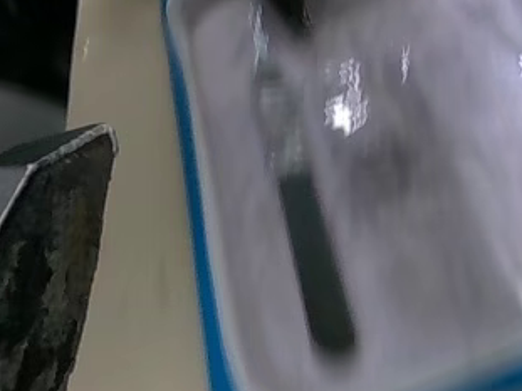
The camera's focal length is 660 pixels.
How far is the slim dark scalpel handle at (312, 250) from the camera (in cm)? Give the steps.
Physical span ≈ 5.3 cm
Endpoints: (293, 174), (338, 354)
Span in the image = √((338 - 293)² + (354 - 174)²) = 186 px
Depth = focal length · physical span / span in the image = 660 · 5.3 / 186 = 18.8 cm
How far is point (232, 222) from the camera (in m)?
0.193
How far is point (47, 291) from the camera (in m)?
0.071
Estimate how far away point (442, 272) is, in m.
0.172
